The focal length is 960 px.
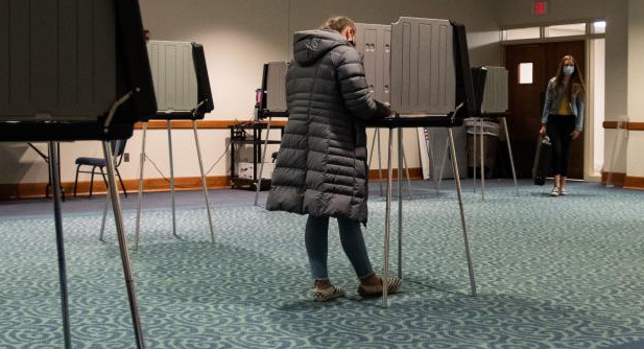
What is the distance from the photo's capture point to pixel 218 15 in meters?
13.2

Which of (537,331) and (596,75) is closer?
(537,331)

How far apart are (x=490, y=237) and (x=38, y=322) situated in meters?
4.14

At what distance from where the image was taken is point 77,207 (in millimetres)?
10625

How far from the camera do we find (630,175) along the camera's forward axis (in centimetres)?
1316

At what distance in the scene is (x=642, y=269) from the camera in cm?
635

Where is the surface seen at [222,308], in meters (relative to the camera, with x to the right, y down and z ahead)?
(-0.53, 0.72, 5.22)

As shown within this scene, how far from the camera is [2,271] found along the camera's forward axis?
6462mm

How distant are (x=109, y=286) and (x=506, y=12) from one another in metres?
11.2

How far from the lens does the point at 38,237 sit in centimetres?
813

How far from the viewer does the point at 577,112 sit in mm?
12264

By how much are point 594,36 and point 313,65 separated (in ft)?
33.8

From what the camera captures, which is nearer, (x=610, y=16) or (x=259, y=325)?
(x=259, y=325)

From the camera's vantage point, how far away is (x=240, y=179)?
13001 millimetres

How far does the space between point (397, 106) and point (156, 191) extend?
804 cm

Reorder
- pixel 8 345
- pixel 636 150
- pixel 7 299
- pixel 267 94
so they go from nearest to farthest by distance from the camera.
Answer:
pixel 8 345 → pixel 7 299 → pixel 267 94 → pixel 636 150

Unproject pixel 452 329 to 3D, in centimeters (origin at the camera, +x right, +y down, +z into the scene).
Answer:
(64, 75, 465)

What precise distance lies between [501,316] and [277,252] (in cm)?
262

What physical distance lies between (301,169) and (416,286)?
3.81ft

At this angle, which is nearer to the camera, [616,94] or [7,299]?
[7,299]

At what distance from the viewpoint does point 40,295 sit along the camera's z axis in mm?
5635

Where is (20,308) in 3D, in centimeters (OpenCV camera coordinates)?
(-160, 71, 525)

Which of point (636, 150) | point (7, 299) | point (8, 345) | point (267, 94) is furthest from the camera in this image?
point (636, 150)
